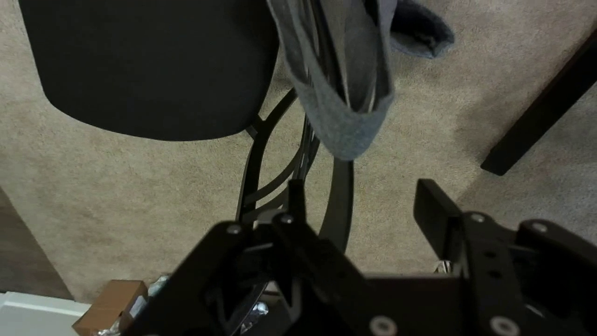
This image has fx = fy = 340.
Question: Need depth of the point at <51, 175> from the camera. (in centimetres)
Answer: about 147.7 centimetres

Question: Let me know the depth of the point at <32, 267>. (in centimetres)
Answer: about 192.7 centimetres

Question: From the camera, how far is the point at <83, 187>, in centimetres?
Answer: about 148.7 centimetres

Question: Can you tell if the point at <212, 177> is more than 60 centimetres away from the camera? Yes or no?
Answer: yes

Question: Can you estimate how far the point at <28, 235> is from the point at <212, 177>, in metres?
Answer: about 1.179 metres

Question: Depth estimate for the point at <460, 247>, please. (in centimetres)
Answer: about 11.2 centimetres

